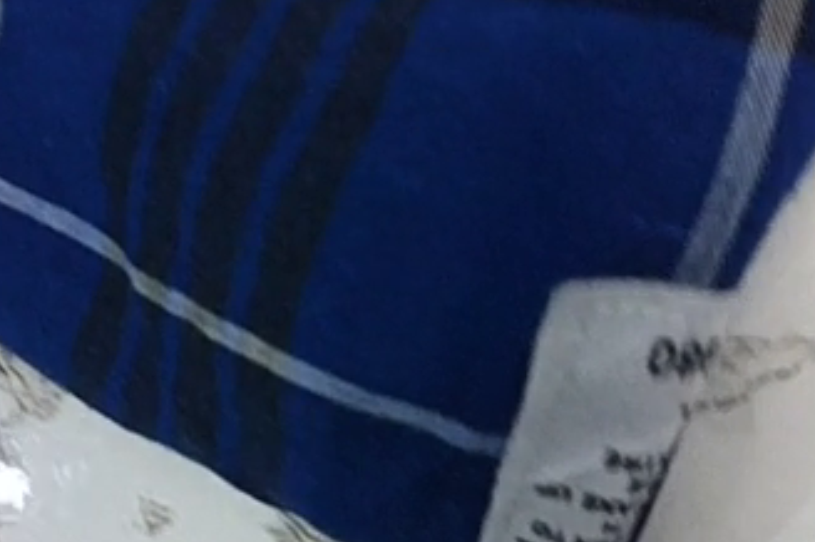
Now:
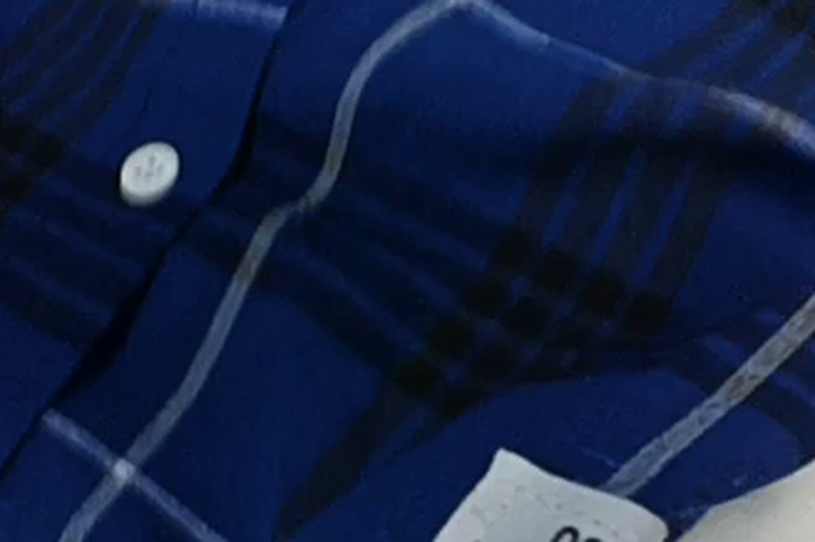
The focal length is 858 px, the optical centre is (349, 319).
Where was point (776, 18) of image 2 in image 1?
out of view
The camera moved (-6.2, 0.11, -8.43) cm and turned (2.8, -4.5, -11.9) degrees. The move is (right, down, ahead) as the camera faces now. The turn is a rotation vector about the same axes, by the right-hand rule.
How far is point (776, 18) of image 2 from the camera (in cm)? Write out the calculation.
Match in image 1: out of view, so can't triangulate
Estimated depth ≈ 15.3 cm
